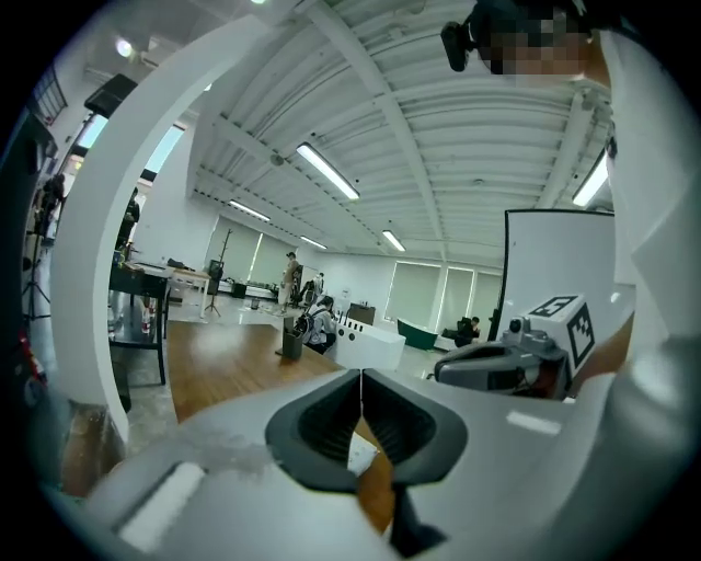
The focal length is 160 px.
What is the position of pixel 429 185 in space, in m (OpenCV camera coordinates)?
(1.083, -1.400, 2.051)

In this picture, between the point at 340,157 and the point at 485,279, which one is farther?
the point at 485,279

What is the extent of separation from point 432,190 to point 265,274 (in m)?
4.784

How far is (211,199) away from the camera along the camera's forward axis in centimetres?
357.0

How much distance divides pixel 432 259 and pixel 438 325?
5.997 ft

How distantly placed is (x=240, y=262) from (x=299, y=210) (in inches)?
93.34

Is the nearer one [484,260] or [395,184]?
[395,184]

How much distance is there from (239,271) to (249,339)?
4766 millimetres

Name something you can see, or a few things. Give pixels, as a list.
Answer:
- pack (359, 450)

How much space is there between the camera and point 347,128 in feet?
4.976

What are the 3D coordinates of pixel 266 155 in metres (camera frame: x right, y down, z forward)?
(-1.289, -1.896, 1.915)

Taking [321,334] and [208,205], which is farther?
[208,205]

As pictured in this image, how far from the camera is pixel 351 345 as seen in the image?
2.280 meters

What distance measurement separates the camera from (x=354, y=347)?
2253 mm

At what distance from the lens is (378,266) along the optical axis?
476.4cm

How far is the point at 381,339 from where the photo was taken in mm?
2136

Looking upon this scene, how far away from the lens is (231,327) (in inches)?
28.35

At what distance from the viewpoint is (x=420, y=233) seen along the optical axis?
12.126ft
